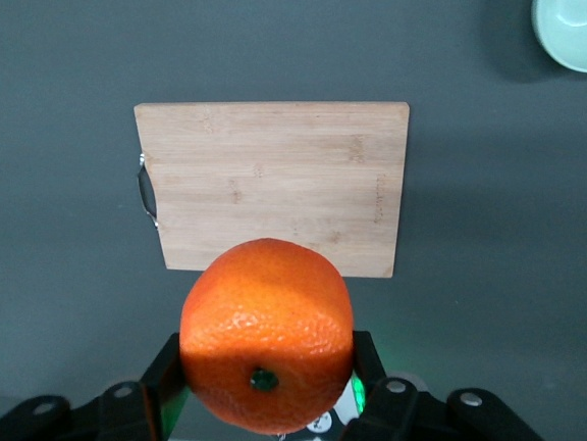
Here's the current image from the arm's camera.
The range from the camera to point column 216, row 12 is 435 mm.
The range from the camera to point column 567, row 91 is 432 mm.
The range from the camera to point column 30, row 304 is 663 mm.
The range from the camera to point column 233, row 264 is 146 mm.
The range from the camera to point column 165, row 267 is 598 mm.
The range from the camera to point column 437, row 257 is 542 mm.
